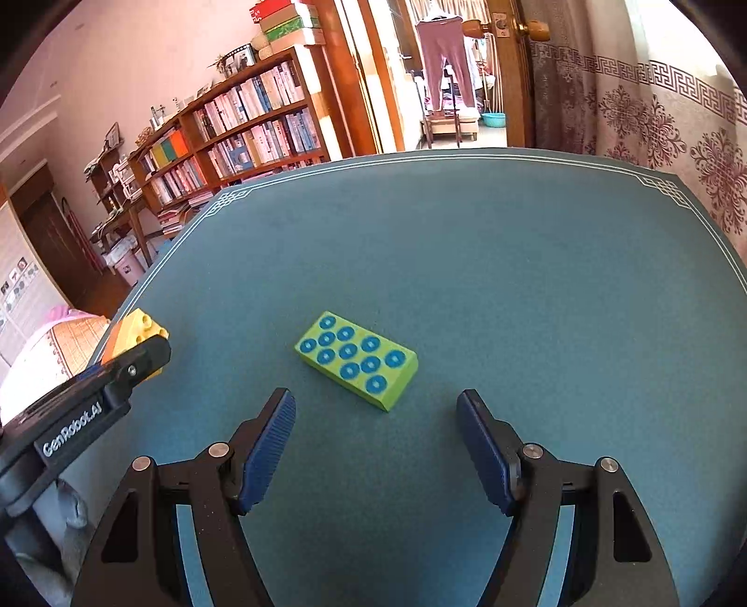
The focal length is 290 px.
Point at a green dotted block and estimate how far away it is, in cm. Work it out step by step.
Location: (367, 363)
Endpoints: (340, 384), (371, 332)
Size in pixels = sqrt((371 - 340)**2 + (384 - 332)**2) = 61 px
Actual size ~ 3.0 cm
Depth = focal length * actual size / size in pixels = 290 * 3.0 / 61 = 14.3 cm
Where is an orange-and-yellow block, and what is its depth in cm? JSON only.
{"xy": [136, 327], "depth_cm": 12.9}
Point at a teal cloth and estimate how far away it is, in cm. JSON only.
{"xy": [577, 289], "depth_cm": 14.4}
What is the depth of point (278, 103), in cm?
98.5
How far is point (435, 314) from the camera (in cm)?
16.0
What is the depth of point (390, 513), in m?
0.10
